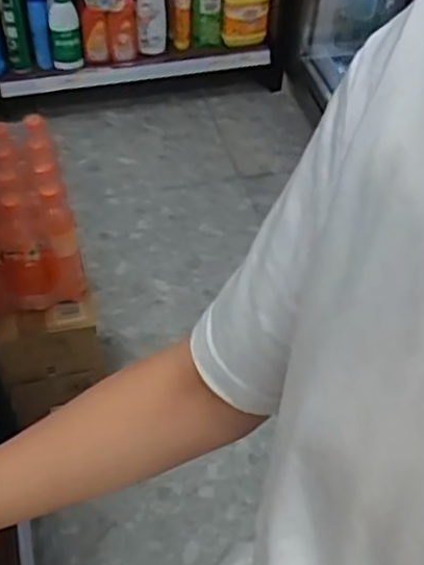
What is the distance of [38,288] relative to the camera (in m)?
1.17

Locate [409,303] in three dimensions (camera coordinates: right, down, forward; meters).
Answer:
(0.065, 0.007, 0.223)

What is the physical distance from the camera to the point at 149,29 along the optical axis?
236.6 centimetres

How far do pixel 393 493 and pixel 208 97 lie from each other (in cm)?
240.2

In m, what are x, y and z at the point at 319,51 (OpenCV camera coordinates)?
(0.374, -0.806, 2.418)

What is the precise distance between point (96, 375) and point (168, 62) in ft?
4.89

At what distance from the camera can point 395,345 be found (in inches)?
8.93

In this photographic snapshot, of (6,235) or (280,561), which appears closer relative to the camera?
(280,561)

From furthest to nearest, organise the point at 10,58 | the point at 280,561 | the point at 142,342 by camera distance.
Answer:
the point at 10,58, the point at 142,342, the point at 280,561

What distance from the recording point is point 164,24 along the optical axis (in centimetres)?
241.2

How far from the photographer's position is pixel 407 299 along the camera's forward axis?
22.4 cm

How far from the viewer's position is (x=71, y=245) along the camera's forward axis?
1.14m

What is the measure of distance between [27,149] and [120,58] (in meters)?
1.38

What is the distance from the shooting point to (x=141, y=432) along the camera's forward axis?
0.40m

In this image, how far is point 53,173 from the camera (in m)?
1.08

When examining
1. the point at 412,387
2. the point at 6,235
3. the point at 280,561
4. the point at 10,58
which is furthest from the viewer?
the point at 10,58

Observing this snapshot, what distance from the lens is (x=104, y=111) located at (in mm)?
2444

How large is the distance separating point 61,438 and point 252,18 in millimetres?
2215

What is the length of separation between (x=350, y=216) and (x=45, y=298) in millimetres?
1011

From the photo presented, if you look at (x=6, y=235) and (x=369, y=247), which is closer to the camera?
(x=369, y=247)

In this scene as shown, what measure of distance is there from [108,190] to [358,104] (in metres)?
2.00

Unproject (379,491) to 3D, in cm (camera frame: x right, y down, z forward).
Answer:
(5.7, 7.2, 22.7)

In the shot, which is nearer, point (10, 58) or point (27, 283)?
point (27, 283)
